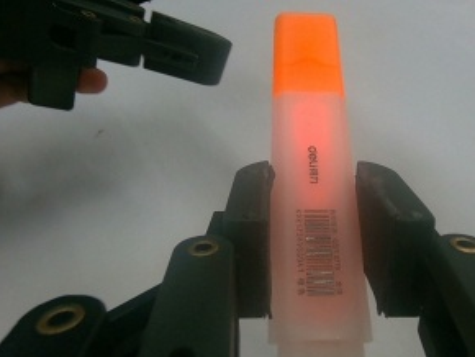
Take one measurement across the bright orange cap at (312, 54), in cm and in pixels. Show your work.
Physical size ≈ 2.3 cm
Opposite edges: (274, 54), (338, 54)
Size in the image = 338 - 274 = 64 px
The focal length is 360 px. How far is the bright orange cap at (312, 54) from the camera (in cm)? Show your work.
Depth = focal length * physical size / size in the image = 360 * 2.3 / 64 = 12.9 cm
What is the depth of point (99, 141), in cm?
23.7
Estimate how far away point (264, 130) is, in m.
0.235
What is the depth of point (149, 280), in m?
0.176
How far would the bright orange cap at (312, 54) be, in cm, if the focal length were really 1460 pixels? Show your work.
Depth = focal length * physical size / size in the image = 1460 * 2.3 / 64 = 52.5 cm
